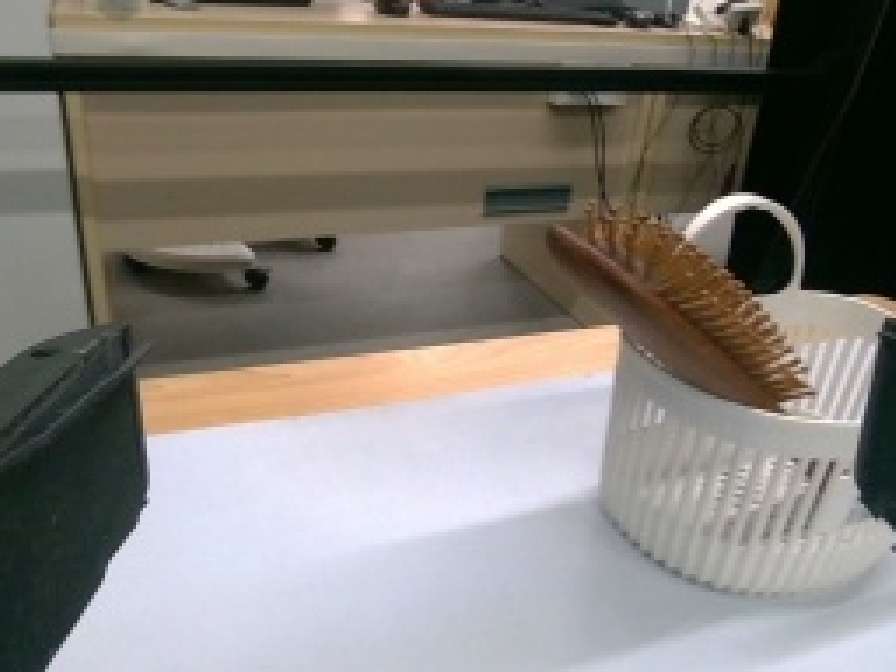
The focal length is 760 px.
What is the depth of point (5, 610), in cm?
6.3
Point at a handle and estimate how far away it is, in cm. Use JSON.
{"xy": [733, 204], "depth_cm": 36.7}
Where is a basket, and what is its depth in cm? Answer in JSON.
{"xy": [729, 474], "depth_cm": 31.5}
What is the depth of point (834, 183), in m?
1.433
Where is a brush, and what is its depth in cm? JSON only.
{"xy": [687, 313], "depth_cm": 27.9}
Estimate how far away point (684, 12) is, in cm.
177.4
